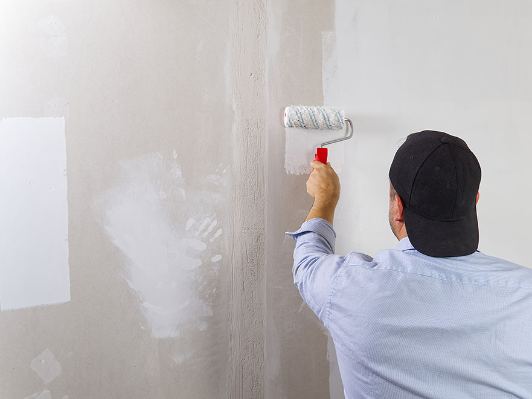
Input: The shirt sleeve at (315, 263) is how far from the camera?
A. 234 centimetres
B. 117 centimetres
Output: B
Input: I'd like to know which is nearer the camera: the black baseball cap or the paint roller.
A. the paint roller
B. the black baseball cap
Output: B
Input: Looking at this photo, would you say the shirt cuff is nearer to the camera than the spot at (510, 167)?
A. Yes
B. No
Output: A
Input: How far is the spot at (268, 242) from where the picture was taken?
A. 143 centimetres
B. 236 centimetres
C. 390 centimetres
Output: A
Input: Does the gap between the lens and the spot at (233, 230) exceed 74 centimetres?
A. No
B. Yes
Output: B
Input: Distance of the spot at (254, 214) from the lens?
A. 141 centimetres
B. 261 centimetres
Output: A
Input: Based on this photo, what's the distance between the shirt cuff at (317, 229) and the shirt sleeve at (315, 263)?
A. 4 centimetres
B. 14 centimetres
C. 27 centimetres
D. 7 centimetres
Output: B
